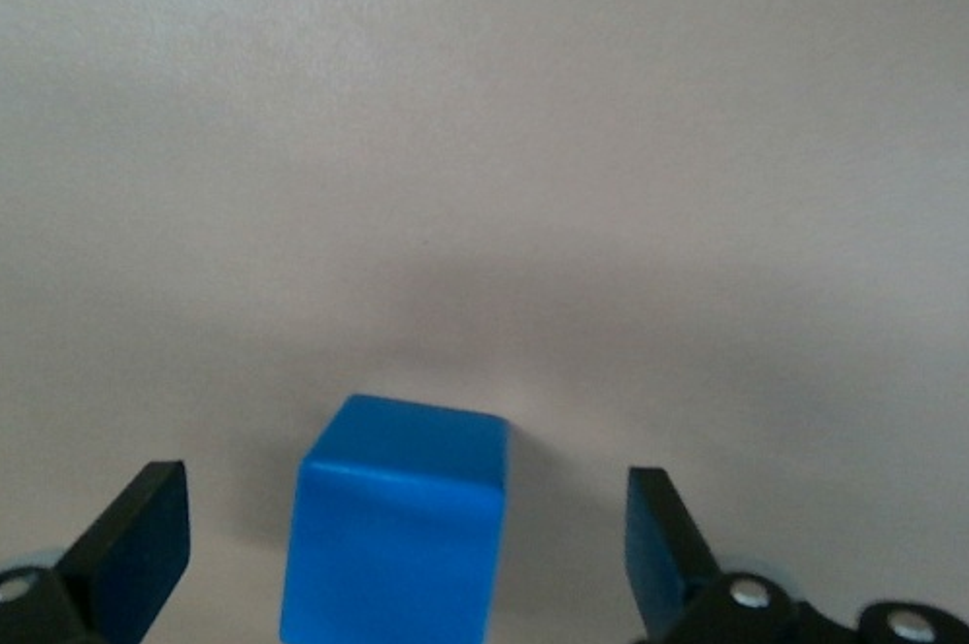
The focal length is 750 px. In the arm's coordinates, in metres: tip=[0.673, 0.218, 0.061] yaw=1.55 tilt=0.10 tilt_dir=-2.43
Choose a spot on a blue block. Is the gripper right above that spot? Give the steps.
Blue block: pixel (397, 520)
Spot straight below the gripper: (425, 455)
Gap right in the image ≈ -0.006 m
Gap up in the image ≈ -0.012 m
Image right, in the arm's axes = (cos(yaw), sin(yaw)) = (cos(1.55), sin(1.55)) = (0.021, 1.000)
Image up, in the arm's axes = (-sin(yaw), cos(yaw)) = (-1.000, 0.021)
Move = gap right · image right + gap up · image up = -0.006 · (0.021, 1.000) + (-0.012) · (-1.000, 0.021) = (0.012, -0.006) m
Target = tip + move = (0.673, 0.218) + (0.012, -0.006) = (0.685, 0.212) m
Distance to move = √(0.012² + (-0.006)²) = 0.013 m
Lined up (within 0.02 m)? 0.013 < 0.02, so yes
